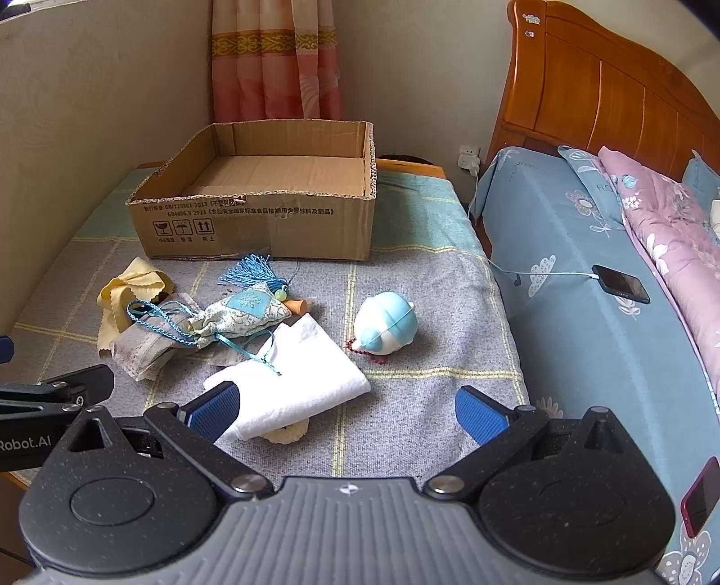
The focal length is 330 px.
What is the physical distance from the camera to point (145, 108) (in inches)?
18.52

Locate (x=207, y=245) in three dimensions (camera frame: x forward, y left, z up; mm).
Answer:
(312, 143, 64)

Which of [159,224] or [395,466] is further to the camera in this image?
[159,224]

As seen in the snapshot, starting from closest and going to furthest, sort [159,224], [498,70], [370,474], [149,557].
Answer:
1. [149,557]
2. [370,474]
3. [159,224]
4. [498,70]

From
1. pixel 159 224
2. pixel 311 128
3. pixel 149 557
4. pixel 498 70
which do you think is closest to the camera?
pixel 149 557

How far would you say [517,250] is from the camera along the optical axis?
836 mm

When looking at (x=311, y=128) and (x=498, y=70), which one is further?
(x=498, y=70)

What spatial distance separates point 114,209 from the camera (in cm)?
39.5

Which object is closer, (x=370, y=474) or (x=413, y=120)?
(x=370, y=474)

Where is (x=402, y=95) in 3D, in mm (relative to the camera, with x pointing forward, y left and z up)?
(1039, -195, 785)

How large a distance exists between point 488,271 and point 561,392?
41.3 cm

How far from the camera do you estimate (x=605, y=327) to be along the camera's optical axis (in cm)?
46.7

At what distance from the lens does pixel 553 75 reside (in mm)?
759

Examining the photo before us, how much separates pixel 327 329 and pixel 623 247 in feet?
2.60

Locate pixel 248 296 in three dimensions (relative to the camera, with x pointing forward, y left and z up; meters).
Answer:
(0.246, 0.077, 0.009)

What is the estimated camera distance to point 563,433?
75 mm

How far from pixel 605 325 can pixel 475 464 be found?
588 mm

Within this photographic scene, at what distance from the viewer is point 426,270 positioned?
0.33 m

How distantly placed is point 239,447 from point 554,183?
1.01m

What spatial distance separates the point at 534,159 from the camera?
88.7cm

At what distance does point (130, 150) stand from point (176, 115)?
193mm

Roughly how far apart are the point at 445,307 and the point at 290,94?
0.75 m

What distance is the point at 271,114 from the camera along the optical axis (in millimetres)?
762
